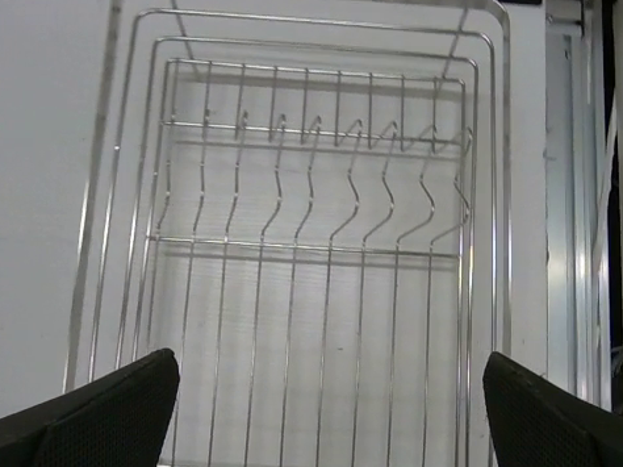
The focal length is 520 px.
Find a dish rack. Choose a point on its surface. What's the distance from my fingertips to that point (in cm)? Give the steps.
Where the fingertips would meet: at (329, 363), depth ≈ 14.9 cm
Dish rack: at (296, 205), depth ≈ 48.0 cm
Forward = object depth - fingertip depth = 48.0 - 14.9 = 33.1 cm
Right of the fingertips ≈ -4.5 cm
Down from the fingertips ≈ -11.0 cm
Distance = √(forward² + right² + down²) = √(33.1² + (-4.5)² + (-11.0)²) = 35.2 cm
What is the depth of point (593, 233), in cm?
52.8
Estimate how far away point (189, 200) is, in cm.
47.8
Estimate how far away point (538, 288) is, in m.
0.486
